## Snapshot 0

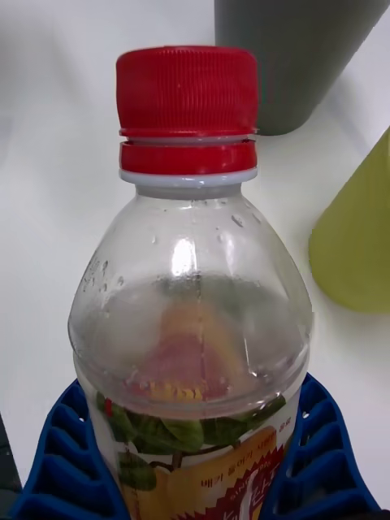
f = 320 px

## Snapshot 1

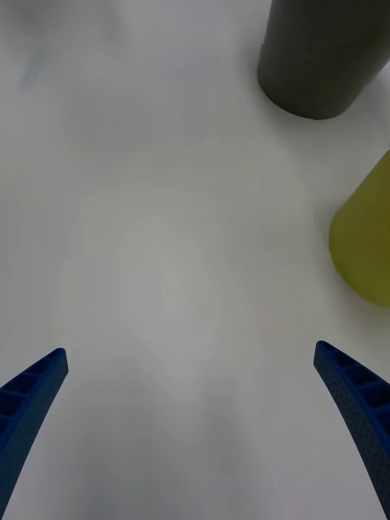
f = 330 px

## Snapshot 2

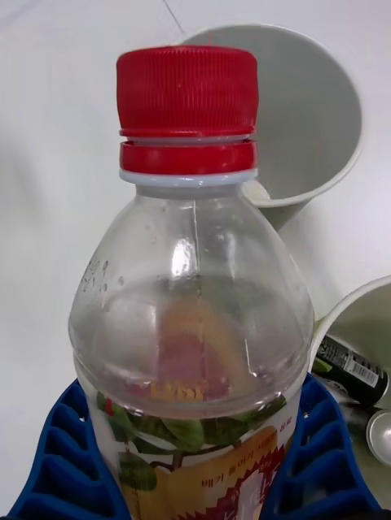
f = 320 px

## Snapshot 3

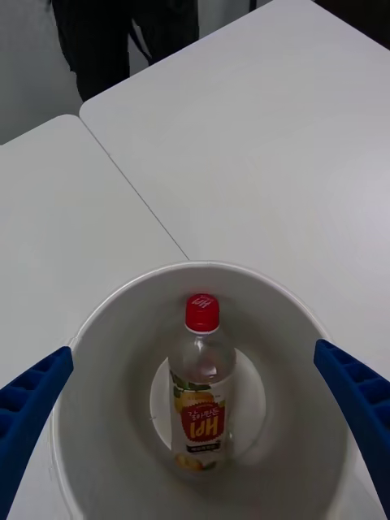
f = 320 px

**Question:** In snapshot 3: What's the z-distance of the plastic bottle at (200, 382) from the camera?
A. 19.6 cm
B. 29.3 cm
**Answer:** B. 29.3 cm

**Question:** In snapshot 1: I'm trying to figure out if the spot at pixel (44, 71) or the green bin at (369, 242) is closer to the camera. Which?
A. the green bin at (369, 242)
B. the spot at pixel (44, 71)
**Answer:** A. the green bin at (369, 242)

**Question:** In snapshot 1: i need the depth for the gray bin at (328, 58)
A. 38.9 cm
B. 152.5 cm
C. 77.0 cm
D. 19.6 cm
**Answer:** A. 38.9 cm

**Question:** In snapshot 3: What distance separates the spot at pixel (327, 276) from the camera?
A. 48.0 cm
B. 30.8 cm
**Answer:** A. 48.0 cm

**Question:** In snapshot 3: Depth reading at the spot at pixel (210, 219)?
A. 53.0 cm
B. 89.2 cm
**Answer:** A. 53.0 cm

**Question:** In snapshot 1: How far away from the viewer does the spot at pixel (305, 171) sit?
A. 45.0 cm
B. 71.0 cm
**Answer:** A. 45.0 cm

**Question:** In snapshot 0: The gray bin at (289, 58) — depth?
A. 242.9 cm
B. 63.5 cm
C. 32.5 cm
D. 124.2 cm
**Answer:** C. 32.5 cm

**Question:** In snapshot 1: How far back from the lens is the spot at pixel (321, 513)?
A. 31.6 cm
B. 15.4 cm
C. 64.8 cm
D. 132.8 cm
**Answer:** A. 31.6 cm

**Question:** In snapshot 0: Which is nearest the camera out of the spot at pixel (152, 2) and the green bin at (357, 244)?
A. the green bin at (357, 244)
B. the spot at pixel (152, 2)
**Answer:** A. the green bin at (357, 244)

